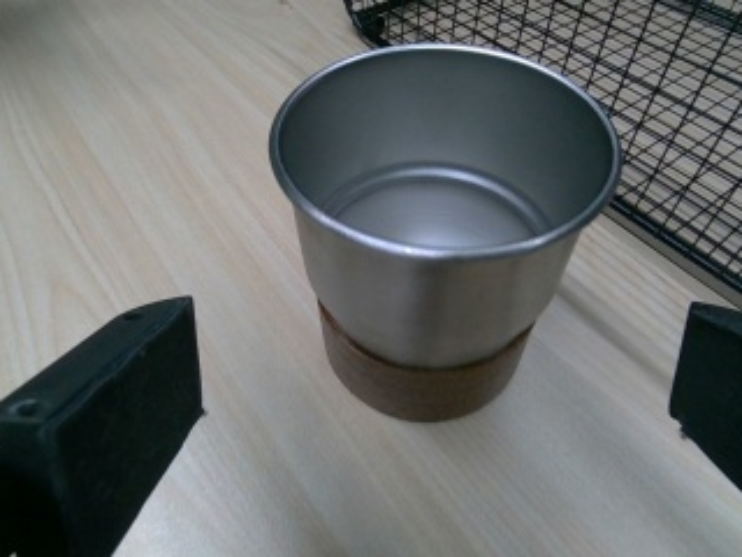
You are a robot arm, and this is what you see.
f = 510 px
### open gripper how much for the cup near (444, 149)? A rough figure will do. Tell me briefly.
Around 7 cm across.

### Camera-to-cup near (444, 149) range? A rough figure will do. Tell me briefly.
Close to 16 cm.

